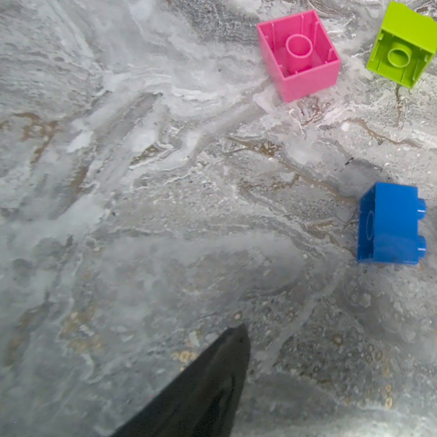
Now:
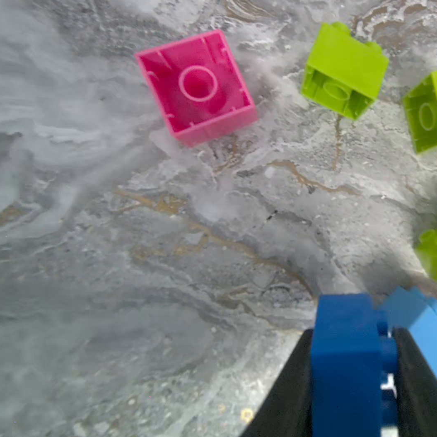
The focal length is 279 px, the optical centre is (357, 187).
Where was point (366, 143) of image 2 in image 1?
[422, 107]
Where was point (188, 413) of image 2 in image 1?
[285, 332]
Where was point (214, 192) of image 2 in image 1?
[302, 141]
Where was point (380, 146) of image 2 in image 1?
[434, 109]
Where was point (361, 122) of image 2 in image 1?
[416, 90]
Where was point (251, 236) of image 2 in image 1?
[333, 177]
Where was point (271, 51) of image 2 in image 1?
[341, 38]
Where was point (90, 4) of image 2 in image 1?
[213, 8]
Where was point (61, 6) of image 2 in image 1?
[193, 9]
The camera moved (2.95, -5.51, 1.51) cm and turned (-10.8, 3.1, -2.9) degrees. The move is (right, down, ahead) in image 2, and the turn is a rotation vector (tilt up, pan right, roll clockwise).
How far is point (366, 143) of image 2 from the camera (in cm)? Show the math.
In image 1: (422, 107)
Lens distortion: small, but non-square pixels can throw off triangulation
Estimated depth ~ 14.9 cm
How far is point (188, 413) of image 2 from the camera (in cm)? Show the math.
In image 1: (285, 332)
Lens distortion: small, but non-square pixels can throw off triangulation
Estimated depth ~ 11.9 cm
